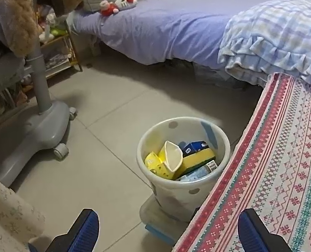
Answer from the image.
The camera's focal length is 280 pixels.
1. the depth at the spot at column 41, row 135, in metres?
It's 0.960 metres away.
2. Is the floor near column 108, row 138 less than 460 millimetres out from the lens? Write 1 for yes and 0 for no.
0
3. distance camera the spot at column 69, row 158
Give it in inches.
Close to 37.9 inches.
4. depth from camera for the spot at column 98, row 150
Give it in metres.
The depth is 0.978 metres.
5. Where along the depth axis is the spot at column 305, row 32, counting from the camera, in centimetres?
The camera is 54.7 centimetres from the spot at column 305, row 32.
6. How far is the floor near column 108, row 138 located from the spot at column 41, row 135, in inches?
11.7 inches or so.
